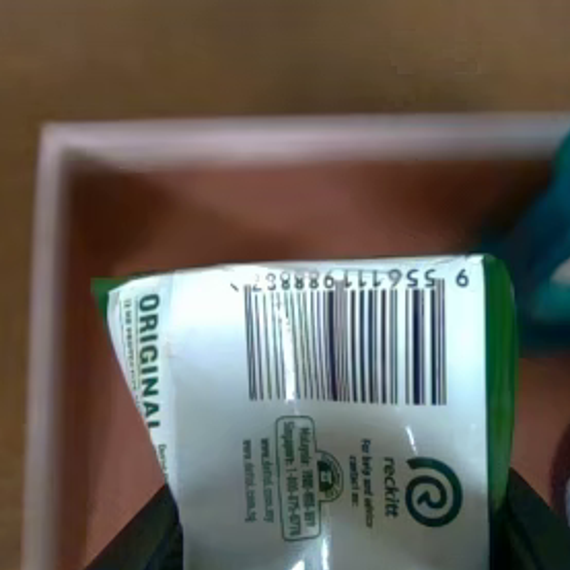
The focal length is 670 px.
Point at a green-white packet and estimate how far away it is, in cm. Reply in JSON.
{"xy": [319, 371], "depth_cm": 7.9}
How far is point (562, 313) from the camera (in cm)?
20.2
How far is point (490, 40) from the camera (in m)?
0.299
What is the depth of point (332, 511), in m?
0.079
